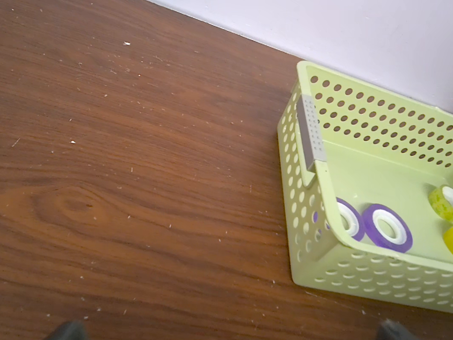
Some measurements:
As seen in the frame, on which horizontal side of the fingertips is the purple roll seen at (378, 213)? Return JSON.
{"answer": "right"}
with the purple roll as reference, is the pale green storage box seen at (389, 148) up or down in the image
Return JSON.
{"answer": "up"}
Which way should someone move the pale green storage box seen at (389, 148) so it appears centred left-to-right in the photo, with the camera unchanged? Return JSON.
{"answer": "left"}
